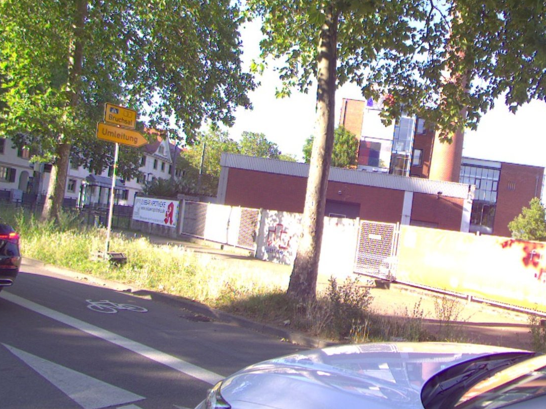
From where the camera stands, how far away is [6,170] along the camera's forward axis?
6203cm

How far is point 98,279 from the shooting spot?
1003 cm

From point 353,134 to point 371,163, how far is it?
33.3ft

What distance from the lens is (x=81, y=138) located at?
55.6 feet

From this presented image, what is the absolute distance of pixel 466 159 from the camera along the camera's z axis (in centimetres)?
6024

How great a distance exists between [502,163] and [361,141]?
774 inches

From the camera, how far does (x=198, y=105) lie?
64.0ft

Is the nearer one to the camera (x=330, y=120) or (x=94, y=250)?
(x=330, y=120)

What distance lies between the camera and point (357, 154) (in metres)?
53.4

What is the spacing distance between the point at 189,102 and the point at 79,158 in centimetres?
5557

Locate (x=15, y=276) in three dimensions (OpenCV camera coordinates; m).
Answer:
(-3.16, 0.88, 6.67)

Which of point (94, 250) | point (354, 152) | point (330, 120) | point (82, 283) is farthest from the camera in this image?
point (354, 152)

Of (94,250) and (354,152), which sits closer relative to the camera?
(94,250)

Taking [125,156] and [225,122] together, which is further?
[125,156]

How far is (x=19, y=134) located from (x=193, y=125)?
5.60 metres

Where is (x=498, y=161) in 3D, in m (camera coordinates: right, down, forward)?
(28.28, -5.32, 59.27)

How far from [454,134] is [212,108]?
13.7m

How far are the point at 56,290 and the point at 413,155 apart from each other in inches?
2266

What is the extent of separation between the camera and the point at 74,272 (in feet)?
34.8

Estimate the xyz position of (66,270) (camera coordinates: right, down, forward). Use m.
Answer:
(-4.13, 1.31, 10.75)

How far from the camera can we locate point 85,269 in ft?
35.1

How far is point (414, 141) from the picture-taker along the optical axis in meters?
61.5

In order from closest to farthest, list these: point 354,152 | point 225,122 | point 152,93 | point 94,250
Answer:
1. point 94,250
2. point 225,122
3. point 152,93
4. point 354,152
